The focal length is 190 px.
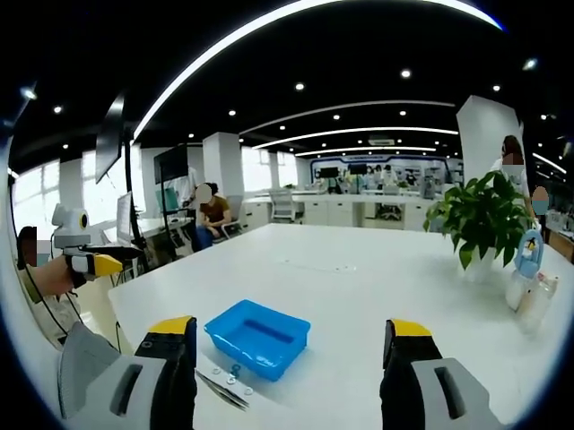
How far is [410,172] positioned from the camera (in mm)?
4791

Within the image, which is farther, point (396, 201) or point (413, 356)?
point (396, 201)

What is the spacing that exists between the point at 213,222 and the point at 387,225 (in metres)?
3.268

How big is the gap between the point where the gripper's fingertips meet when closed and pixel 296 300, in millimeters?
358

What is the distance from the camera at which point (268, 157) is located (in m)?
5.395

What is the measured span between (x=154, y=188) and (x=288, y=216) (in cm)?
316.2

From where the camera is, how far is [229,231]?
2194mm

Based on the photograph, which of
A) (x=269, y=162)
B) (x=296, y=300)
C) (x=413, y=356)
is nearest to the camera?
(x=413, y=356)

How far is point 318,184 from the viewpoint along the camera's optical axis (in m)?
5.081

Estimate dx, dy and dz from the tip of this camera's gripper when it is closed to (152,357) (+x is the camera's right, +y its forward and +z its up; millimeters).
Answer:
(-85, -56, -15)

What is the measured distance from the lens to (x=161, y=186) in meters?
1.622

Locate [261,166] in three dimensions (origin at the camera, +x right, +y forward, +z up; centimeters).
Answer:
(-82.0, 531.9, 181.8)

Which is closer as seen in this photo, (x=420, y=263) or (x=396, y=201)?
(x=420, y=263)

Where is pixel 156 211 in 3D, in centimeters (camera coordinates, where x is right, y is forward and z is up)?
(-298.1, 349.4, 36.5)

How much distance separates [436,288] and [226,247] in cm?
89.9

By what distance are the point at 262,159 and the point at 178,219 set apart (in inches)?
146.56

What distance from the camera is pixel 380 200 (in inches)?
94.32

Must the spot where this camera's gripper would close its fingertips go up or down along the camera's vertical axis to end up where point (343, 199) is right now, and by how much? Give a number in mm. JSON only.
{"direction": "up", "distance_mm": 462}

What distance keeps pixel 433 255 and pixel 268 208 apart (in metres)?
2.840

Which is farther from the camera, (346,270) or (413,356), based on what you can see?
(346,270)

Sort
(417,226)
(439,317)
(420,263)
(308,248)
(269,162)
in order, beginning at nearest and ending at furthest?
(439,317), (420,263), (308,248), (417,226), (269,162)

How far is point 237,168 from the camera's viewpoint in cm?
420.4

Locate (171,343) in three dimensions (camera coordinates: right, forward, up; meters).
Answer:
(-0.078, 0.090, -0.077)

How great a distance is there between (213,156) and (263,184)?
1870 millimetres

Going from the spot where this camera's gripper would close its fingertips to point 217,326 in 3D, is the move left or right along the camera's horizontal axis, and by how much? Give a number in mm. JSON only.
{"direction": "left", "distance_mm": 145}

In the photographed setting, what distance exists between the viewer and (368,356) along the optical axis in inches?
10.19

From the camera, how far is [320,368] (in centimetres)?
25.1
